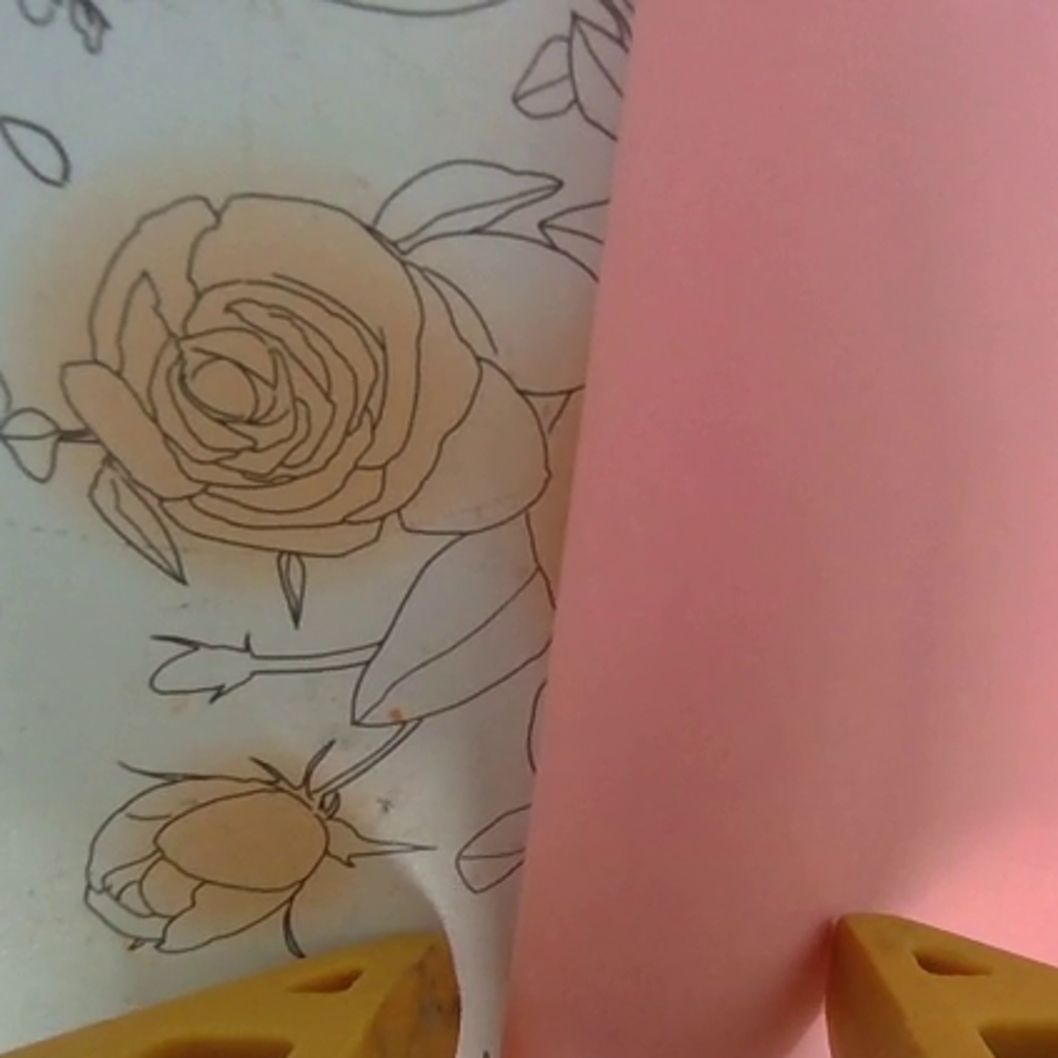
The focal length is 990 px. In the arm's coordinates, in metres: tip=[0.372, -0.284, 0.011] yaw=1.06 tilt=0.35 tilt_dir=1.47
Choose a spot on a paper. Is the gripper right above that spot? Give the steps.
Paper: at (1009, 318)
Where the gripper would land: (624, 952)
Gap right in the image ≈ 0.036 m
Gap up in the image ≈ 0.058 m
Image right, in the arm's axes = (cos(yaw), sin(yaw)) = (cos(1.06), sin(1.06)) = (0.489, 0.872)
Image up, in the arm's axes = (-sin(yaw), cos(yaw)) = (-0.872, 0.489)
Move = gap right * image right + gap up * image up = 0.036 * (0.489, 0.872) + 0.058 * (-0.872, 0.489) = (-0.033, 0.060) m
New position = tip + move = (0.372, -0.284) + (-0.033, 0.060) = (0.339, -0.224) m
Length of the move = sqrt((-0.033)^2 + 0.060^2) = 0.068 m
Lined up (within 0.02 m)? 0.068 >= 0.02, so no
